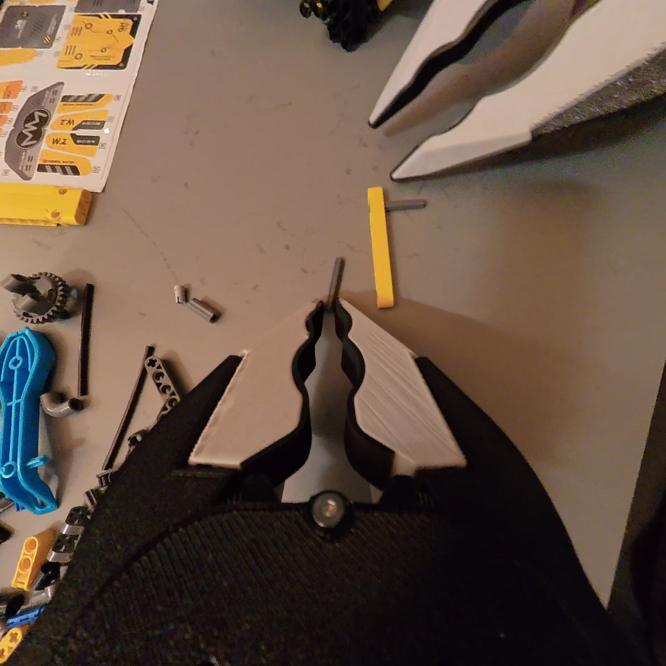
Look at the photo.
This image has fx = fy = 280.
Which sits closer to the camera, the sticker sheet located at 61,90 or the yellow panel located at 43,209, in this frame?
yellow panel
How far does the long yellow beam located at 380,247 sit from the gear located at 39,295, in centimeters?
18.4
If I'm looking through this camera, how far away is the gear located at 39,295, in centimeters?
14.8
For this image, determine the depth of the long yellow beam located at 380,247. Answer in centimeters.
15.5
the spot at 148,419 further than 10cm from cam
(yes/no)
Yes.
